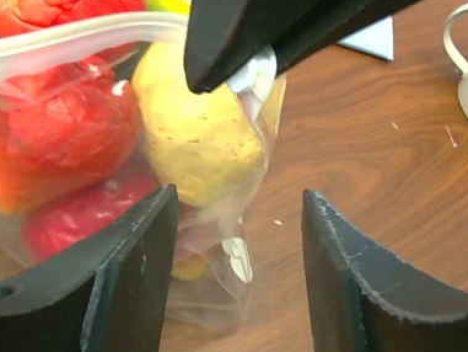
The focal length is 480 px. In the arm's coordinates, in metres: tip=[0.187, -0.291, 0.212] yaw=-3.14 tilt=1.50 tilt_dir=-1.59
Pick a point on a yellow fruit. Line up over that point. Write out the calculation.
Yellow fruit: pixel (203, 147)
Where the gripper would land: (168, 351)
Offset right in the picture ≈ -0.007 m (as if seen from straight overhead; perspective puts the point's pixel right of the landing spot)
Offset up in the picture ≈ 0.049 m
Picture right, in the arm's axes = (cos(yaw), sin(yaw)) = (cos(-3.14), sin(-3.14)) = (-1.000, -0.002)
Picture up, in the arm's axes = (-sin(yaw), cos(yaw)) = (0.002, -1.000)
Move = offset right * picture right + offset up * picture up = -0.007 * (-1.000, -0.002) + 0.049 * (0.002, -1.000) = (0.007, -0.049) m
Goal = tip + move = (0.187, -0.291) + (0.007, -0.049) = (0.194, -0.340) m
Length of the move = sqrt(0.007^2 + (-0.049)^2) = 0.049 m
Lined up already (within 0.02 m)? 0.049 >= 0.02, so no
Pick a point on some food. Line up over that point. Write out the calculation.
Food: pixel (64, 129)
Where the gripper would land: (168, 351)
Offset right in the picture ≈ -0.061 m
Offset up in the picture ≈ 0.035 m
Picture right, in the arm's axes = (cos(yaw), sin(yaw)) = (cos(-3.14), sin(-3.14)) = (-1.000, -0.002)
Picture up, in the arm's axes = (-sin(yaw), cos(yaw)) = (0.002, -1.000)
Move = offset right * picture right + offset up * picture up = -0.061 * (-1.000, -0.002) + 0.035 * (0.002, -1.000) = (0.061, -0.035) m
Goal = tip + move = (0.187, -0.291) + (0.061, -0.035) = (0.248, -0.326) m
Length of the move = sqrt(0.061^2 + (-0.035)^2) = 0.070 m
Lined up already (within 0.02 m)? 0.070 >= 0.02, so no
